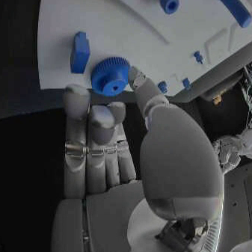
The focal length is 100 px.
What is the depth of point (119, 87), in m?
0.14
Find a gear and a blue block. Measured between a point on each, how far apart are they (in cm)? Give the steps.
Gear: at (110, 75), depth ≈ 11.8 cm
Blue block: at (80, 51), depth ≈ 6.4 cm
Offset in the image plane ≈ 1.2 cm
Depth offset = 11.8 - 6.4 = 5.4 cm
Straight-line distance = √(offset in the image plane² + depth offset²) = √(1.2² + 5.4²) = 5.5 cm
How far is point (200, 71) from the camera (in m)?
0.25
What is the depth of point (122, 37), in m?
0.10
